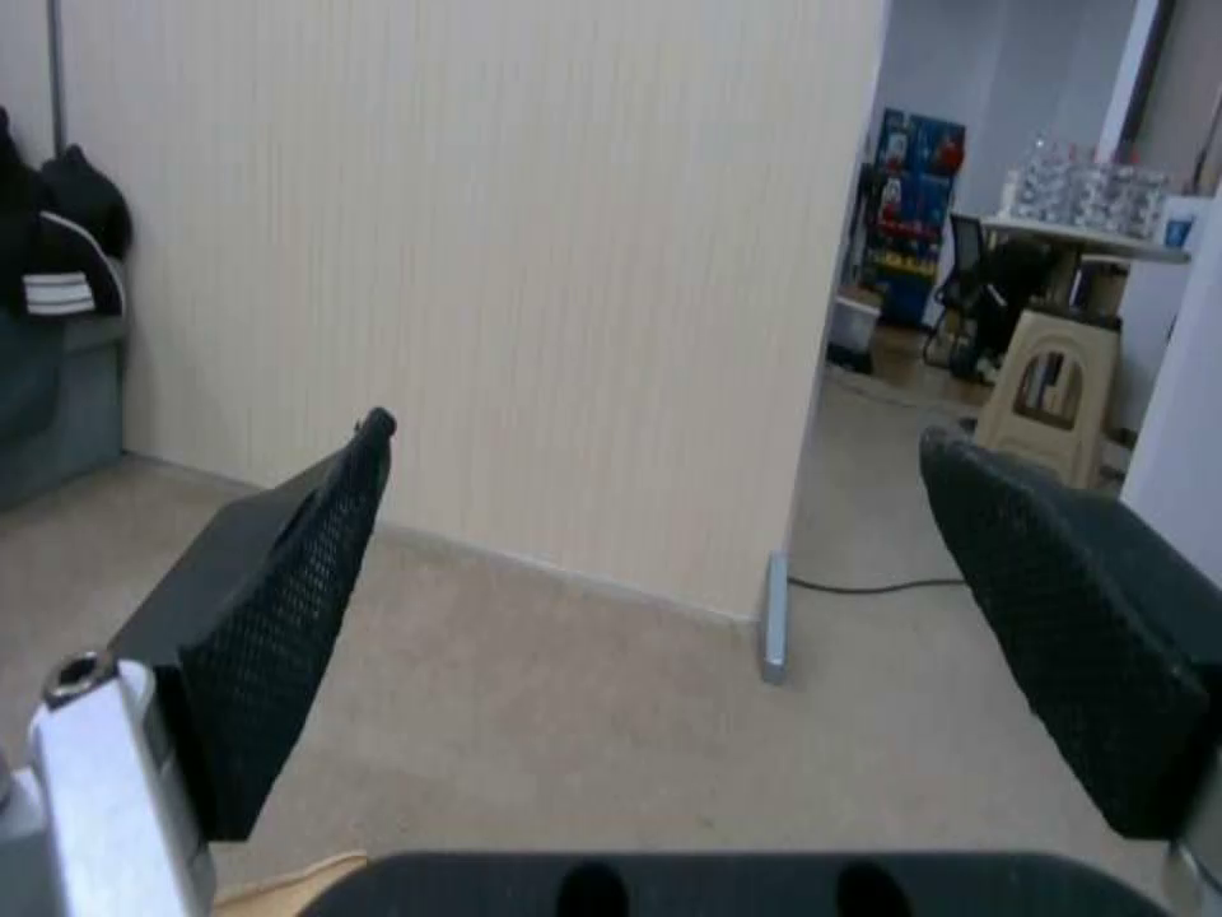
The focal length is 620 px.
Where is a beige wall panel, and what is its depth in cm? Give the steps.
Location: (533, 256)
Endpoints: (136, 308), (825, 308)
Size in pixels = 825 − 136 = 689 px
Actual size ≈ 118.6 cm
Distance from the camera = focal length × actual size ÷ size in pixels = 620 × 118.6 ÷ 689 = 106.7 cm
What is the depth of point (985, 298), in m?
4.24
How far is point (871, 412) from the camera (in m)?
2.76
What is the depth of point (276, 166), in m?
1.02
